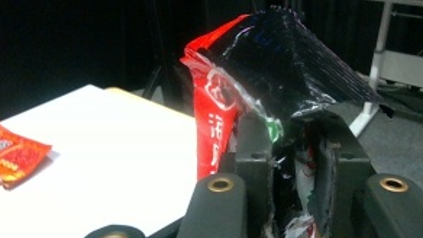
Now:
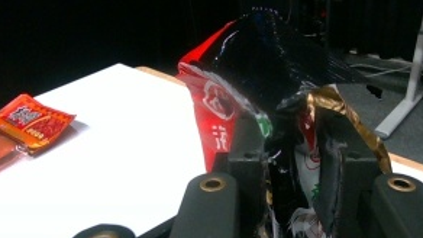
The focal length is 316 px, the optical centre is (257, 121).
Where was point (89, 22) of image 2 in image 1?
[50, 34]
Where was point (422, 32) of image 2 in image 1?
[377, 51]
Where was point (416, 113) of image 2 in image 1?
[373, 126]
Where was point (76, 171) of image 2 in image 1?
[57, 205]
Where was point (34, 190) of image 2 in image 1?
[13, 226]
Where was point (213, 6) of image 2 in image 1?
[180, 20]
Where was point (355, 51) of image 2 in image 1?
hidden
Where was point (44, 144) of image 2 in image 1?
[19, 176]
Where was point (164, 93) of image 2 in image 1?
[140, 119]
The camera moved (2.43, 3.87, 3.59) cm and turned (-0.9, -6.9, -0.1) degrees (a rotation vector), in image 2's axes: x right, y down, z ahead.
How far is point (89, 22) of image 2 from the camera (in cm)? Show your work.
Match in image 1: (50, 34)
Lens distortion: small
Without the rotation = (50, 34) rotated by (0.9, 6.9, 0.1) degrees = (100, 34)
Shift in y = 34 - 22 = 12 px
Pixels from centre = 34 - 121 = -87 px
Depth = (focal length * move down - pixels from centre * move ahead) / shift = (316 * 3.87 - (-87) * 3.59) / 12 = (1222.92 - (-312.33)) / 12 = 1535.25 / 12 = 127.9 cm
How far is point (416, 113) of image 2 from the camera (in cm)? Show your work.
Match in image 1: (373, 126)
Lens distortion: small
Without the rotation = (373, 126) rotated by (0.9, 6.9, 0.1) degrees = (418, 121)
Shift in y = 121 - 113 = 8 px, too small to triangulate
Estimated depth ≈ 161.7 cm
